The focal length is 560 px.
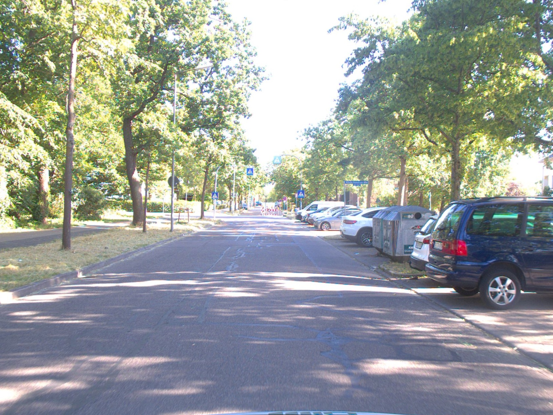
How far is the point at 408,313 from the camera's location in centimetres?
840

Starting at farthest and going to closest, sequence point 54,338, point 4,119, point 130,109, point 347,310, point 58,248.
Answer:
1. point 130,109
2. point 4,119
3. point 58,248
4. point 347,310
5. point 54,338

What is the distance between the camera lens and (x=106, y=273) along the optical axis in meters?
13.7

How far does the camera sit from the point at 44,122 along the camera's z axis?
2763 cm

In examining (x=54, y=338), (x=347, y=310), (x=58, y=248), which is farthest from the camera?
(x=58, y=248)

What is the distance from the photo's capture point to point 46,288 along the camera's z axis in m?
11.2

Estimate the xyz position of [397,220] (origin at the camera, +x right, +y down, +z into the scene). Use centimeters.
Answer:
(343, 34, 1582)

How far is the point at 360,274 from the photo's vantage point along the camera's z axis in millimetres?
13632

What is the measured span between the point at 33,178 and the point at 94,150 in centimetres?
1296

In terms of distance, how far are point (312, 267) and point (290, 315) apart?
6445 mm

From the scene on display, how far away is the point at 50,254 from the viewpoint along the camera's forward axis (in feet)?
50.8

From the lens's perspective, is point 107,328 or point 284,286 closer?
point 107,328

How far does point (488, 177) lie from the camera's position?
236ft

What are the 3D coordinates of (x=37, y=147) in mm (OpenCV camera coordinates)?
(-11469, -2737, 26922)

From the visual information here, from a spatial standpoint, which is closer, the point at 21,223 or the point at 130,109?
the point at 21,223

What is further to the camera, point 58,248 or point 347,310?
point 58,248

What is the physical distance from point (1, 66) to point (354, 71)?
15.6m

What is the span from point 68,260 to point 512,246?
10.9 m

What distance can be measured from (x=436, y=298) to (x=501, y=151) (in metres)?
24.0

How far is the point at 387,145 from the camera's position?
129 feet

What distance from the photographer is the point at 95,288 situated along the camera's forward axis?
36.2 ft

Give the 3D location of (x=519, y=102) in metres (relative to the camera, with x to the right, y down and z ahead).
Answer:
(5.44, -2.24, 12.40)

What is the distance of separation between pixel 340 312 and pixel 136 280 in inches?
216
